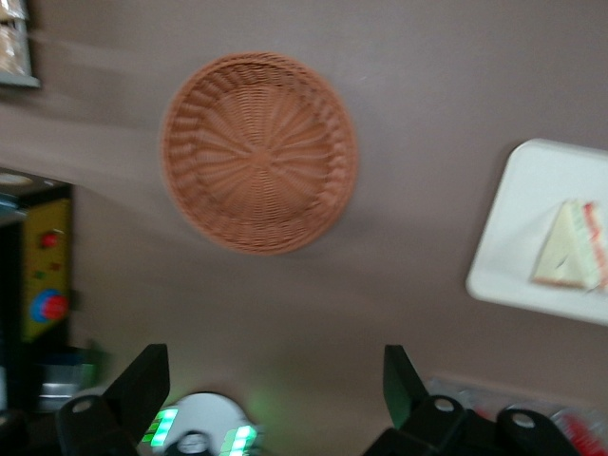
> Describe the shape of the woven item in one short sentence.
The woven item is round.
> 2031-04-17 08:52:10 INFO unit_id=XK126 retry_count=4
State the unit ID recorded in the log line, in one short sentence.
The unit ID is XK126.
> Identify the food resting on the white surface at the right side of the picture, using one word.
Sandwich
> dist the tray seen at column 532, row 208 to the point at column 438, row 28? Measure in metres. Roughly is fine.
0.31 m
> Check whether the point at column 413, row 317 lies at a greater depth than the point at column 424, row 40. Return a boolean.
true
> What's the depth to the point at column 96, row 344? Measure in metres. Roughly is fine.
0.72 m
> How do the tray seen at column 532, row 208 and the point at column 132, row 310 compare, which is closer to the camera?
the tray seen at column 532, row 208
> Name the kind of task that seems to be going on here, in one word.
Grasping
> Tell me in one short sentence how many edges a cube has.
A cube has twelve edges.
